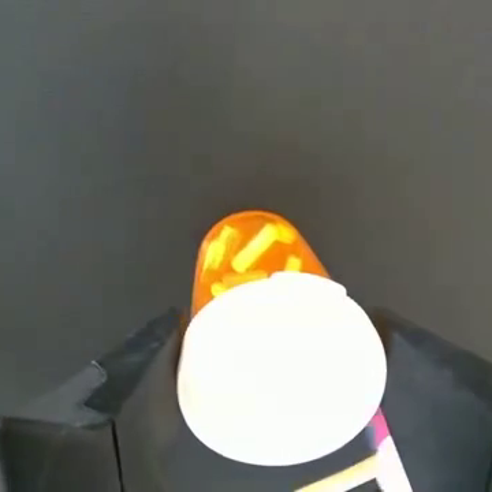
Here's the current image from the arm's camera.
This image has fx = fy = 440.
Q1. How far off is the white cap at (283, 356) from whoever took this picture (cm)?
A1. The white cap at (283, 356) has a depth from the camera of 9.1 cm.

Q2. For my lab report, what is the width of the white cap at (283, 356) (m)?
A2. The physical width of the white cap at (283, 356) comes out to 0.043 m.

